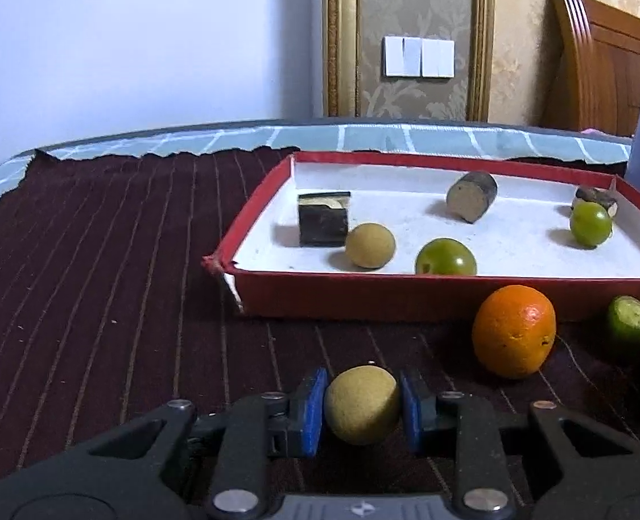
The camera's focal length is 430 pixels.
1. Could you estimate how far point (32,58) is from the camera (centimetres)? Format: JSON
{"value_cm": 72.9}
2. Which is closer to the camera if you compare the small green fruit at (633,322) and the tan round fruit at (361,409)? Format: JSON
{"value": "tan round fruit"}
3. is the dark striped cloth at (82,293) nearer to camera compared to point (307,17)
Format: JSON
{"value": true}
4. Need the camera-distance difference: point (165,153) minus point (112,279). (in centimetres) Format: JSON
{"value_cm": 27.0}
5. What is the true 3D distance from the tan round fruit at (361,409) to the dark striped cloth at (82,293) (centimetres)? Format: JSON
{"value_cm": 21.6}
6. I'd like to know which is nearer the camera: point (89,223) or point (5,130). Format: JSON
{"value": "point (89,223)"}
